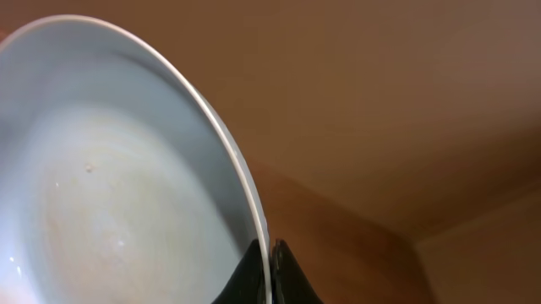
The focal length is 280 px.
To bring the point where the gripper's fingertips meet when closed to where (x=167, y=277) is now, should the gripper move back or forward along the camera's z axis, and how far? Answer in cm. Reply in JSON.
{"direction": "forward", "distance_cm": 3.3}

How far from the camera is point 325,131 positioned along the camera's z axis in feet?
1.766

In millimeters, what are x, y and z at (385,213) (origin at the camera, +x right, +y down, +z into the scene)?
(322, 170, 747)

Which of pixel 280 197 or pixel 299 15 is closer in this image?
pixel 299 15

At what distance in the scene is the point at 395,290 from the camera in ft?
2.106

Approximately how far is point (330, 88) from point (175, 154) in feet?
1.295

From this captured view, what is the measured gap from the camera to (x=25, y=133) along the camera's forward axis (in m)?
0.142

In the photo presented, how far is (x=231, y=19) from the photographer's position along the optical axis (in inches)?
15.29

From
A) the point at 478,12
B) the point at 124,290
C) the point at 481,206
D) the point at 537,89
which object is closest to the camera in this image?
the point at 124,290

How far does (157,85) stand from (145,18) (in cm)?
33.5

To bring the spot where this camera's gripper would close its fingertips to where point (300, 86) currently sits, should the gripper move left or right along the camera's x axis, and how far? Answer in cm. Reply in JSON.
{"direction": "right", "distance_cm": 5.5}

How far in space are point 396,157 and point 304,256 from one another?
0.292m

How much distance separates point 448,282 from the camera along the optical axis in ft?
2.416

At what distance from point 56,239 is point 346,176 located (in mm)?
572

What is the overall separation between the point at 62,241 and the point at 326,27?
0.394 m

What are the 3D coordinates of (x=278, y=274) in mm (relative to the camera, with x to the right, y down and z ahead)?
(3, 31, 68)

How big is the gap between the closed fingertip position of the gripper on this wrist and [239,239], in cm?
2.1

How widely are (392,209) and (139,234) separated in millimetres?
734

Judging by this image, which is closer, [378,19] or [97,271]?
[97,271]

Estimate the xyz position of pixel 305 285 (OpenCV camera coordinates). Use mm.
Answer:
(9, 31, 62)

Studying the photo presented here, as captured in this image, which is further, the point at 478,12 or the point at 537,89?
the point at 537,89

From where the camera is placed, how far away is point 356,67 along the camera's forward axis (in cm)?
44.4

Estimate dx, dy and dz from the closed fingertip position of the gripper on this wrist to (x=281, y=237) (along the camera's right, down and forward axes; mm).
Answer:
(24, 126, 412)

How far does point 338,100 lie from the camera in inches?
19.22

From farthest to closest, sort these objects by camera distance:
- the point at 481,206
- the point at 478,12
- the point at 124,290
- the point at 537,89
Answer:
the point at 481,206, the point at 537,89, the point at 478,12, the point at 124,290

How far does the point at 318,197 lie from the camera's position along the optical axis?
677 millimetres

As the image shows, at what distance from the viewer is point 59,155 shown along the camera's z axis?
140 millimetres
